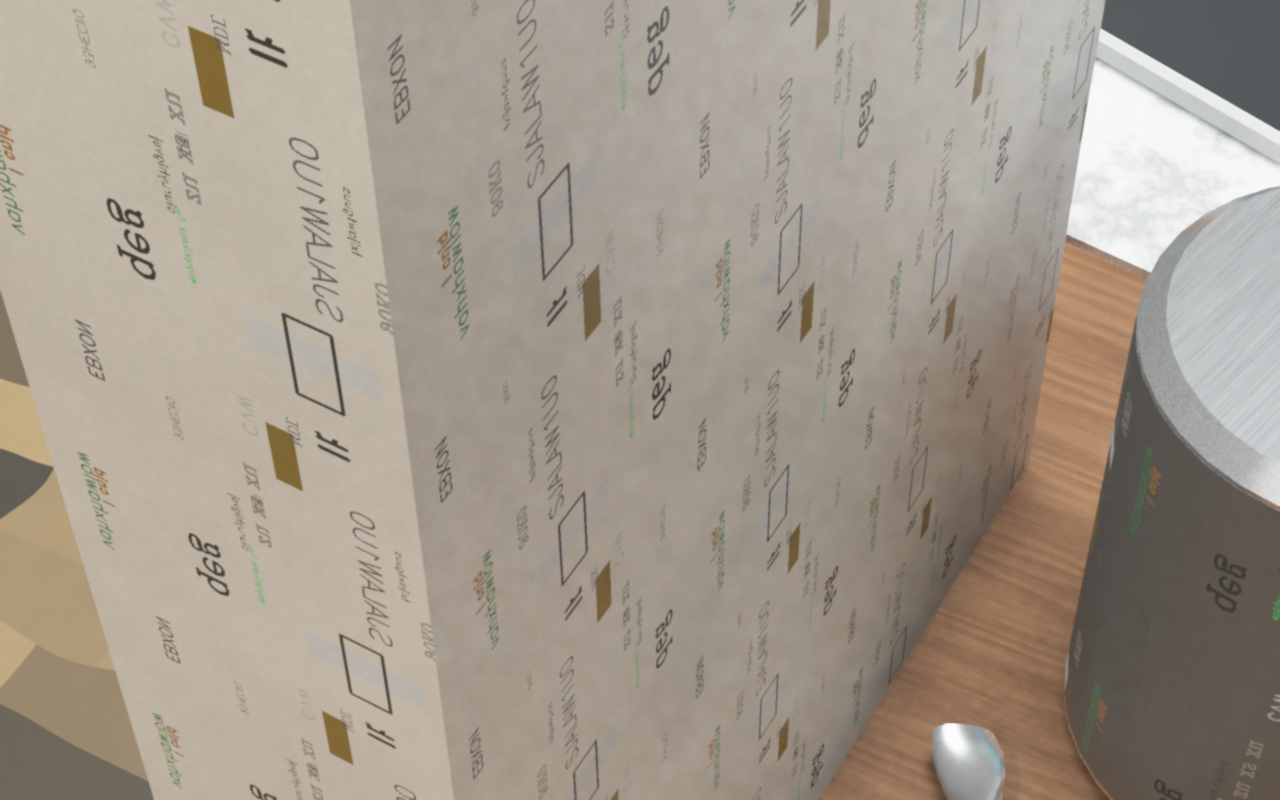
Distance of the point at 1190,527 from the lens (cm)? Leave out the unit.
40.3

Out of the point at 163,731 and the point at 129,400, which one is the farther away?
point at 163,731

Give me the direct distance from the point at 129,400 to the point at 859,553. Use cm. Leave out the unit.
18.0

